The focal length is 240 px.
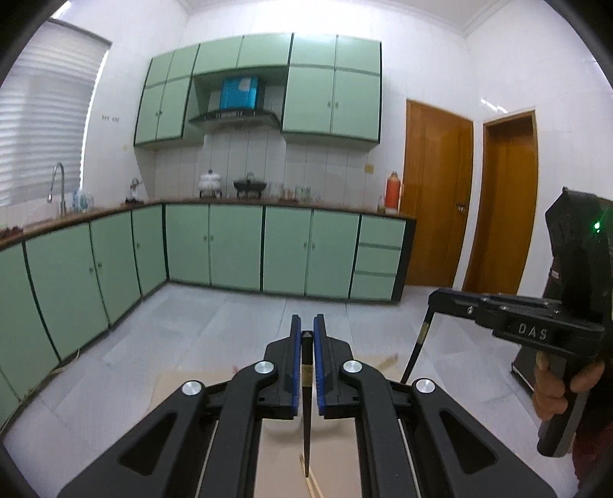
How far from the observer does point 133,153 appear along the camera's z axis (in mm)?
1689

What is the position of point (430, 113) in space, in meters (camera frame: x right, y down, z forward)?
(1.307, -1.545, 1.854)

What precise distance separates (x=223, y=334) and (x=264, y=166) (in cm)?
157.8

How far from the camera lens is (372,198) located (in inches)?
85.73

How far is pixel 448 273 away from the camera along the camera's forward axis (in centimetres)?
238.3

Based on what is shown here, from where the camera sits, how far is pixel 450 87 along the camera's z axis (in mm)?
1719

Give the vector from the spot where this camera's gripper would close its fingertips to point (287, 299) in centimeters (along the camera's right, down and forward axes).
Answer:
(-15.6, 28.6, 179.8)

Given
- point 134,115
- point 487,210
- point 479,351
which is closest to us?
point 479,351

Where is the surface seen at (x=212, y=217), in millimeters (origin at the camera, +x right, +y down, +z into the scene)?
(-759, -349, 1765)

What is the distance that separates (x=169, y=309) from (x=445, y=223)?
2744 mm

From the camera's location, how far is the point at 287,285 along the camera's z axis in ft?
6.270

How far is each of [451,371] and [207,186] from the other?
233.4 cm

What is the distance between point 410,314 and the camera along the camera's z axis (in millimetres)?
1814

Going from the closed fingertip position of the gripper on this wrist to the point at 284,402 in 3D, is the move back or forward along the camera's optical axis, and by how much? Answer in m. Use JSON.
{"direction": "back", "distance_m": 0.064}

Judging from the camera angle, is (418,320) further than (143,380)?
Yes

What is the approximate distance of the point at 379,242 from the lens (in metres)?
1.767

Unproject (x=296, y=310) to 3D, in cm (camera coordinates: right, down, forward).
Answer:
(-7.6, 37.8, 177.3)

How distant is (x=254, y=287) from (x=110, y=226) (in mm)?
1250

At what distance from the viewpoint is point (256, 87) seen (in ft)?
5.394

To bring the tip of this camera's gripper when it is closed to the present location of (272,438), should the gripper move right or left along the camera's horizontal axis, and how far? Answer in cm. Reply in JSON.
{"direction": "left", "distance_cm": 5.8}

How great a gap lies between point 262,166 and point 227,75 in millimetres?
999

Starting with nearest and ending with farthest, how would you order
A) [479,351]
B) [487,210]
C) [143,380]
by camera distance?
1. [143,380]
2. [479,351]
3. [487,210]

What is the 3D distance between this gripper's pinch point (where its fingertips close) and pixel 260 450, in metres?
0.333

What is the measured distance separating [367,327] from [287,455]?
1404 mm

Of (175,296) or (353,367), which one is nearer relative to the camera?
(353,367)

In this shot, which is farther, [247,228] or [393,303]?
[393,303]

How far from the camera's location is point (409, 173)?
2.077 metres
